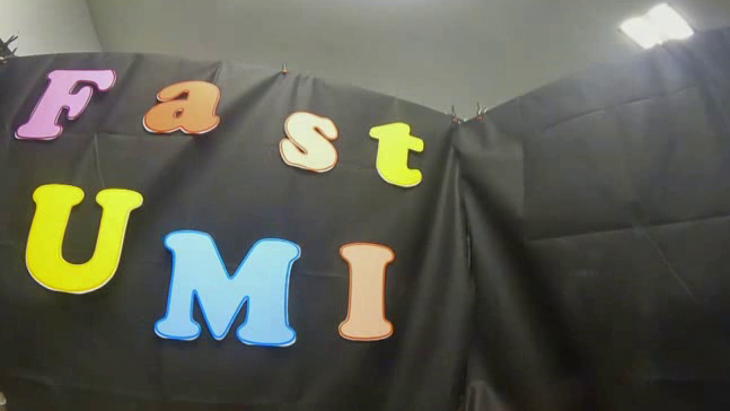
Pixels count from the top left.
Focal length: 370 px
Question: Which object has the greater depth, pixel x=388, y=115 or pixel x=596, y=255?
Answer: pixel x=388, y=115

Question: Which object has the greater depth, pixel x=538, y=256 or pixel x=345, y=156?
Answer: pixel x=345, y=156

Question: Checking: how far is pixel x=315, y=228 from my camera right now (m)? Just the number.
Answer: 1.059

Question: How far off is pixel x=262, y=213 from whoever took this picture (m)? Just the number.
Answer: 1.012

Question: Checking: how far is pixel x=262, y=213 from pixel x=345, y=156 (m)? Just the number.
Answer: 0.370

